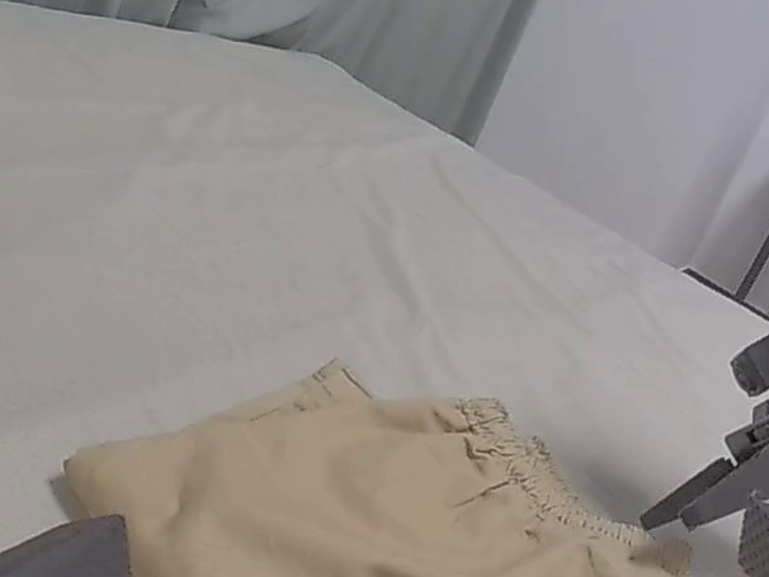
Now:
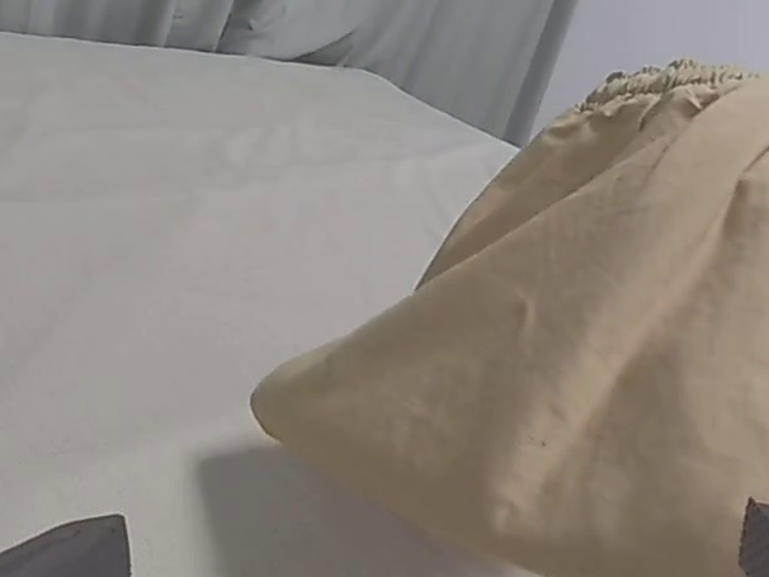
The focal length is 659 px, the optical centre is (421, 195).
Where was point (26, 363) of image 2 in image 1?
out of view
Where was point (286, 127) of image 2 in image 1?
[230, 107]
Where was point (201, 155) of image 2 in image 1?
[139, 129]
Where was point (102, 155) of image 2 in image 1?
[37, 123]
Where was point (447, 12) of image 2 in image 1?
[404, 2]
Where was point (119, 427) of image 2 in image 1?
[27, 402]
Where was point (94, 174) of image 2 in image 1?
[27, 141]
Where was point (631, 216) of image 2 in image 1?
moved
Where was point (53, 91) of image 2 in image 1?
out of view
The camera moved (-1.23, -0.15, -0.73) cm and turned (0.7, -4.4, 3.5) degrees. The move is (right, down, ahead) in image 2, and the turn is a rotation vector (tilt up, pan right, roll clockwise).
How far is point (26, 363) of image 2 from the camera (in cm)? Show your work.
In image 1: out of view, so can't triangulate
Depth ≈ 33.7 cm
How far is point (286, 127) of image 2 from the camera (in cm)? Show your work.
In image 1: (230, 107)
Lens distortion: small
Corrected for the turn = (230, 107) rotated by (-0.7, 4.4, -3.5) degrees = (279, 127)
Parallax in x = 279 - 286 = -7 px, too small to triangulate
Depth ≈ 98.0 cm
